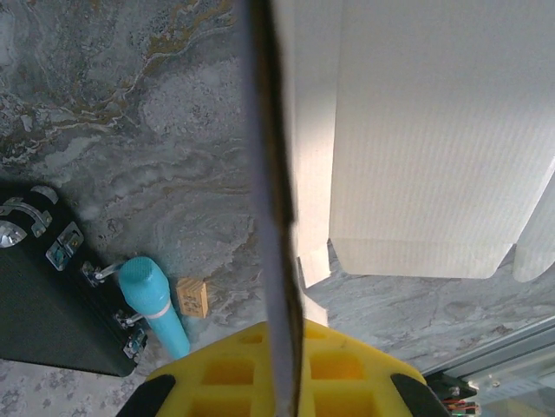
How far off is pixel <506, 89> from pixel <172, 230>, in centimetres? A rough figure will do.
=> approx. 28 cm
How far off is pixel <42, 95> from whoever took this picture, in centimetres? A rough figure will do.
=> approx. 24 cm
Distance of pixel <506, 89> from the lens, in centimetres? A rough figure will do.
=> approx. 19 cm
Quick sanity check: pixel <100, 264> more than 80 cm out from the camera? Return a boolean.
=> false
